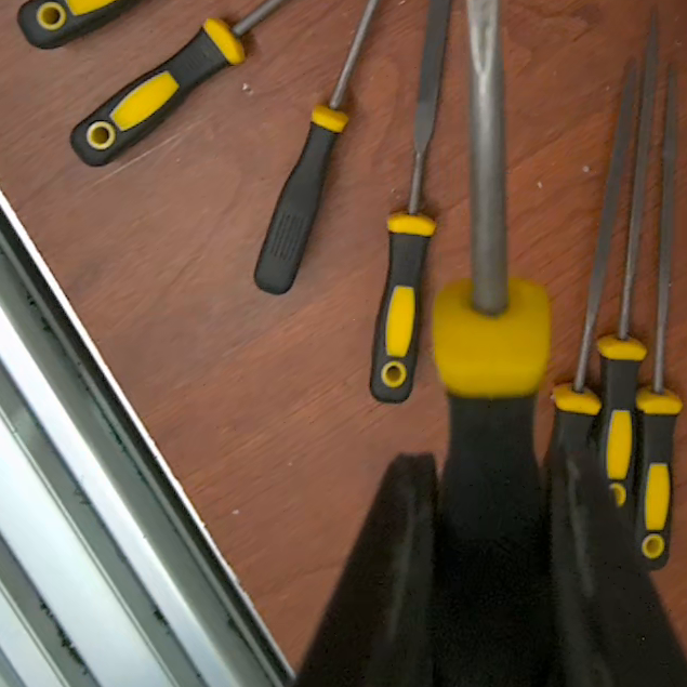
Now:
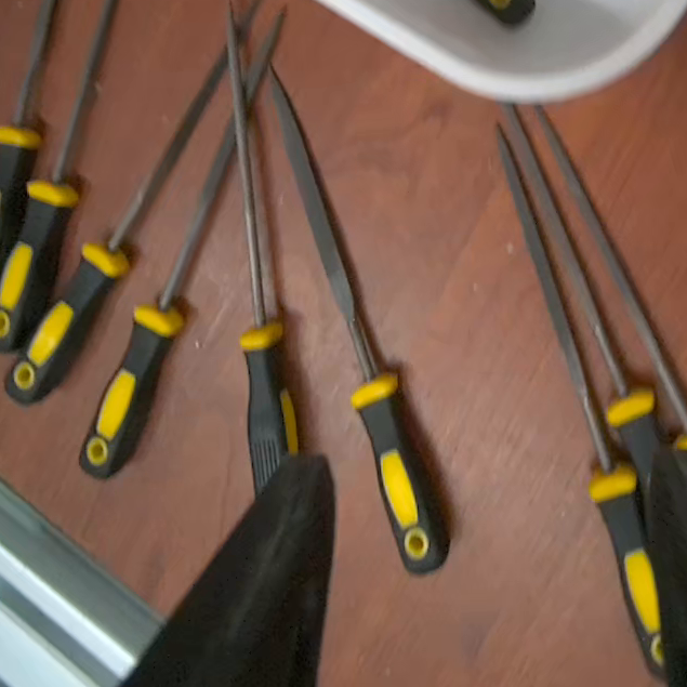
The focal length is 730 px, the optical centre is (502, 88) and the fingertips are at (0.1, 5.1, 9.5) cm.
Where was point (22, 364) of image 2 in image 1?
[53, 2]
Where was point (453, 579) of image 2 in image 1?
[394, 413]
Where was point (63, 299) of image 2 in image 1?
out of view
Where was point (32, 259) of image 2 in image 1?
out of view
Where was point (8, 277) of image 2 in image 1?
out of view
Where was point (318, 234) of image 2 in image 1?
[427, 56]
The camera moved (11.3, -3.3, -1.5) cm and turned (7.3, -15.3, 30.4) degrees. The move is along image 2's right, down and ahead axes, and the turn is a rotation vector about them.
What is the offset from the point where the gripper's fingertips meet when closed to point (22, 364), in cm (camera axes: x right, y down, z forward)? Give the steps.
In image 1: (53, 2)
Lens distortion: small
Corrected for the turn = (53, 2) rotated by (-7.3, 15.3, -30.4) degrees = (317, 263)
Shift in x = 317 − 22 = 295 px
Pixels from centre = 317 − 502 = -185 px
Depth = (focal length × move right − pixels from centre × move ahead) ÷ shift = (730 × 11.3 − (-185) × (-1.5)) ÷ 295 = (8249 − 277.5) ÷ 295 = 7971.5 ÷ 295 = 27.0 cm
Right of the camera ≈ -17.8 cm
Down from the camera ≈ 9.5 cm
From the fingertips = (right, down, depth) − fingertips = (-17.8, 9.5, 27.0) − (0.1, 5.1, 9.5) = (-17.9, 4.4, 17.5) cm
Is that point where the fingertips would close? no
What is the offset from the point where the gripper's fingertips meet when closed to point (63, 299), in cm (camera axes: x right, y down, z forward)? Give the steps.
In image 1: out of view, so can't triangulate
Depth ≈ 27.2 cm
Right of the camera ≈ -16.4 cm
Down from the camera ≈ 7.3 cm
From the fingertips = (right, down, depth) − fingertips = (-16.4, 7.3, 27.2) − (0.1, 5.1, 9.5) = (-16.5, 2.2, 17.7) cm
Is that point where the fingertips would close? no
